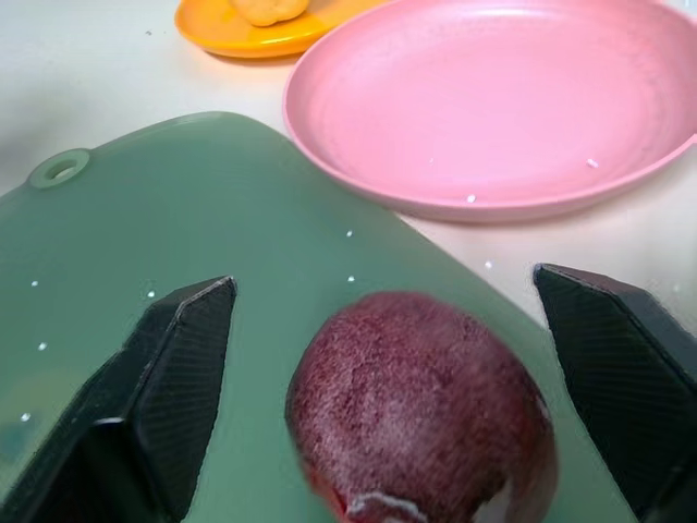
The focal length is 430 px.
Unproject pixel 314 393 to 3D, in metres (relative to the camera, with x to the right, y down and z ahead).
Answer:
(-0.006, 0.028, 0.090)

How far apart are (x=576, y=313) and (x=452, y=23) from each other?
0.24m

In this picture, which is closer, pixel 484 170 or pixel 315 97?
pixel 484 170

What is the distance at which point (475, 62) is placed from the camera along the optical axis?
0.794 ft

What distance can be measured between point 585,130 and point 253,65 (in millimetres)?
215

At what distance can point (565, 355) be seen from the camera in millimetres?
86

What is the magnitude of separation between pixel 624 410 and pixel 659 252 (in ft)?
0.35

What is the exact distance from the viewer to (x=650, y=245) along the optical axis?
15.1 cm

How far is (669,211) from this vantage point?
15.9 cm

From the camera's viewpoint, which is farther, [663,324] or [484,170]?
[484,170]

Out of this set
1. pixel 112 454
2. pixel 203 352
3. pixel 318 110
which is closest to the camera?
pixel 112 454

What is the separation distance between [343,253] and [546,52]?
0.546ft

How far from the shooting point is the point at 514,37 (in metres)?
0.25

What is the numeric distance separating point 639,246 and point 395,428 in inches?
4.99

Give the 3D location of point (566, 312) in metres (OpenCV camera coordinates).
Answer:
(0.045, 0.010, 0.086)

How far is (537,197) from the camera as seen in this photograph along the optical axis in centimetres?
16.8

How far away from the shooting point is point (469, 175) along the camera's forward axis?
0.609 ft

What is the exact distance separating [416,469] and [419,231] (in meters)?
0.11

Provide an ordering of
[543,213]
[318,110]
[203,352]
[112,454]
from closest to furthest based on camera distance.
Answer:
1. [112,454]
2. [203,352]
3. [543,213]
4. [318,110]

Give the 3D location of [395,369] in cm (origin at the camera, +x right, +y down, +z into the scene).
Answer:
(1.0, 2.2, 8.5)

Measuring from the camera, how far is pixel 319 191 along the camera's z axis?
199 millimetres

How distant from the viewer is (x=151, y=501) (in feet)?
0.20

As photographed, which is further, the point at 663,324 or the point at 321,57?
the point at 321,57
